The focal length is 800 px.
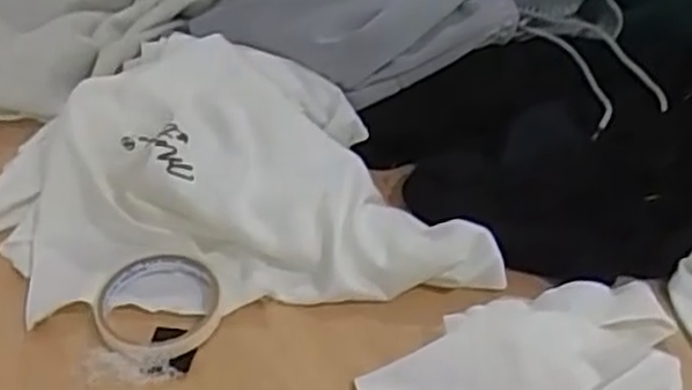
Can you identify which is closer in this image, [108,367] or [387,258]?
[108,367]

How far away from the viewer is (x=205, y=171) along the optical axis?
58.9cm

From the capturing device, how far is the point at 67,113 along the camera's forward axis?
24.02 inches

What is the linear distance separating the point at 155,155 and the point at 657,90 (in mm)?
438

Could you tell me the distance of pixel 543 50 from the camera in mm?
702

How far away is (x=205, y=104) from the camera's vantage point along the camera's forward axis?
644 mm

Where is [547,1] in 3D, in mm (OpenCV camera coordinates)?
(181, -174, 720)

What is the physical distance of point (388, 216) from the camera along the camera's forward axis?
0.608 m

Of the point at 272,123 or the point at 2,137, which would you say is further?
the point at 2,137

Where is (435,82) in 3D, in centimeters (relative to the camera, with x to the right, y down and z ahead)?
(7.5, -9.4, 66.9)

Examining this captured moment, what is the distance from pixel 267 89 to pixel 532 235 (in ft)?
0.809

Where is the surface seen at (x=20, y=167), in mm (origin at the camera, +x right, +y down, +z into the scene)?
(-261, -22, 628)

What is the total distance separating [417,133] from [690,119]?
0.743 feet

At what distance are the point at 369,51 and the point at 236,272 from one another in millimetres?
215

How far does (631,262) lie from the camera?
1.957ft

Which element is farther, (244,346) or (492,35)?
(492,35)

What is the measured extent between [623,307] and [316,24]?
32.9cm

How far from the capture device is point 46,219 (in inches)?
24.29

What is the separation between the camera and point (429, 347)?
0.520m

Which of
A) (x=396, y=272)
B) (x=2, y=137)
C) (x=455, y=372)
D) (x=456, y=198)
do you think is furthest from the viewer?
(x=2, y=137)

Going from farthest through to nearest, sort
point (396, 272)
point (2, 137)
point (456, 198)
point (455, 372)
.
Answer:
point (2, 137) > point (456, 198) > point (396, 272) > point (455, 372)

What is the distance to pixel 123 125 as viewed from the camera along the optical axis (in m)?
0.601

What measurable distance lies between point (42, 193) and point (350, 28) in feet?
0.928
